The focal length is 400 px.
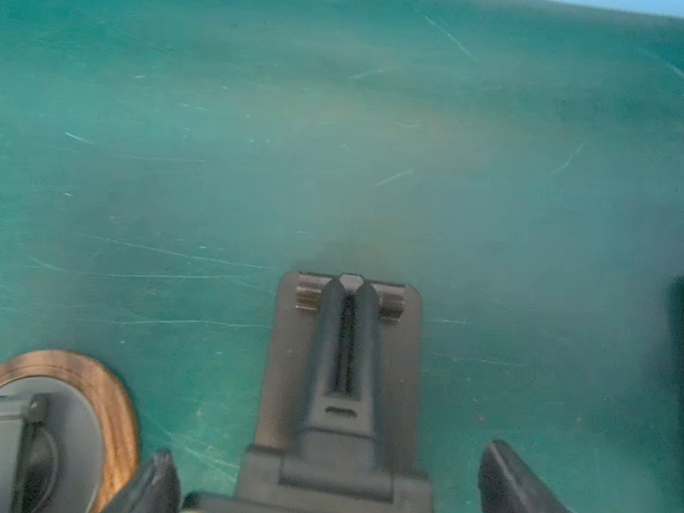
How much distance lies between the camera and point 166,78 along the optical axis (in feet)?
0.802

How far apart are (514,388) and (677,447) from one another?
0.239ft

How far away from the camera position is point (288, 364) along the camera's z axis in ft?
0.623

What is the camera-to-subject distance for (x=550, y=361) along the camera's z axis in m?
0.200

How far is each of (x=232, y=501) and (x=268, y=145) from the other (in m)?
0.180

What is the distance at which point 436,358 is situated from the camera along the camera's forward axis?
0.198 meters

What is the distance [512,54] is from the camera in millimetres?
256

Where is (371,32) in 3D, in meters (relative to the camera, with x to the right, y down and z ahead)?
(0.018, -0.134, 0.258)

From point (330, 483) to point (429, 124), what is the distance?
19.2 centimetres

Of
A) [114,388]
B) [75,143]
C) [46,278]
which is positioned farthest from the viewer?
[75,143]

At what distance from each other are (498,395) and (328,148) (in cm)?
14.8

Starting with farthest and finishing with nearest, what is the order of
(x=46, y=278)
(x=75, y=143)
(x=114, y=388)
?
1. (x=75, y=143)
2. (x=46, y=278)
3. (x=114, y=388)

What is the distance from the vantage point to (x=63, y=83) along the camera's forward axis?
241 millimetres

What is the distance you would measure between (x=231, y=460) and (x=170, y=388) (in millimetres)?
43

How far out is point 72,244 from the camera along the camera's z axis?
8.29 inches

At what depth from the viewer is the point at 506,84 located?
0.815 feet

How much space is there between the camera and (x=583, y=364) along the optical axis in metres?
0.200

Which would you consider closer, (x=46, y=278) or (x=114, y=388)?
(x=114, y=388)

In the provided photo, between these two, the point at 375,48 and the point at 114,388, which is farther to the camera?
the point at 375,48

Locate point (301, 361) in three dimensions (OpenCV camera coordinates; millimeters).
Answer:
(-19, 46, 190)

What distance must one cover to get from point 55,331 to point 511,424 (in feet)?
0.745

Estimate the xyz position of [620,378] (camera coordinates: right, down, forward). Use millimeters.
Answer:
(130, 53, 199)

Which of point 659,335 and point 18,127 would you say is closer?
point 659,335
